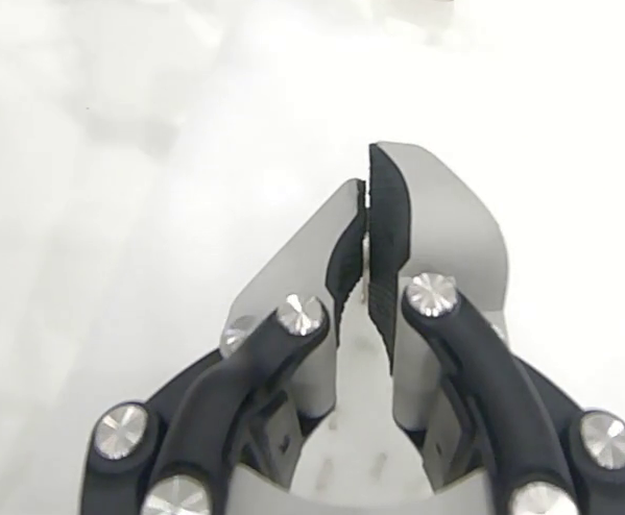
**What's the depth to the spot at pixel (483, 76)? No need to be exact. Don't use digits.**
two hundred thirty-four millimetres

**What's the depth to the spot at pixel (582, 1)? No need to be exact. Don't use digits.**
two hundred fifty-two millimetres

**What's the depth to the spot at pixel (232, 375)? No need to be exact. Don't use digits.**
seventy-eight millimetres

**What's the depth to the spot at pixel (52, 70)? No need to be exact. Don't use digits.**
two hundred twenty millimetres

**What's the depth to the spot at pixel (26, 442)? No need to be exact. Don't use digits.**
one hundred eighty millimetres

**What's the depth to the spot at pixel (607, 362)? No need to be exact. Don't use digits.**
two hundred millimetres

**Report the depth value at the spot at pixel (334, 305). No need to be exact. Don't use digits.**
ninety-eight millimetres

